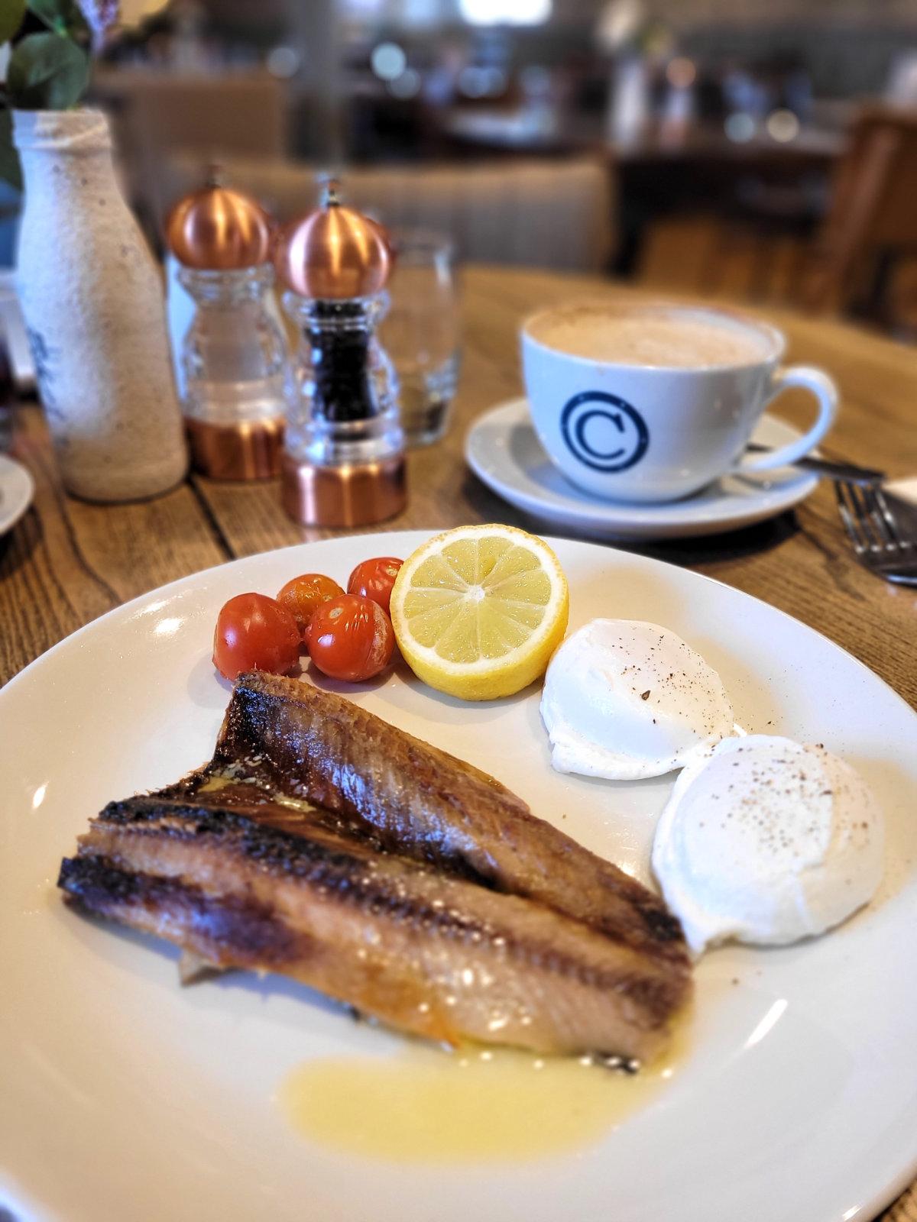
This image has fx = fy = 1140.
<question>what's the real distance the white saucer at pixel (599, 518) to the poached egg at pixel (768, 842)</question>
<answer>around 7 inches</answer>
<question>Which is nearer to the camera, would you say: the grilled fish fillet at pixel (368, 929) or the surface at (159, 420)?</question>
<answer>the grilled fish fillet at pixel (368, 929)</answer>
<question>Report the depth difference of the ceramic white bottle at pixel (95, 315) with respect to the poached egg at pixel (768, 842).</question>
<answer>around 6 inches</answer>
<question>How far off is the white saucer at pixel (599, 518) from whoever took this picture?</question>
<answer>around 19 inches</answer>
